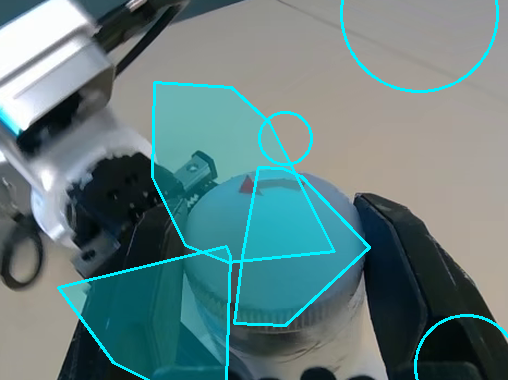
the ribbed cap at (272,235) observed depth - 4.5 in
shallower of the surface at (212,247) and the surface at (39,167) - the surface at (212,247)
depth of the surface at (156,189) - 8.0 in
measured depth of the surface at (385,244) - 4.1 in
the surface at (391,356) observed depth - 3.8 in
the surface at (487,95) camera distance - 17.4 in
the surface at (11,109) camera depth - 6.7 in
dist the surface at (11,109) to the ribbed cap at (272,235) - 5.0 in
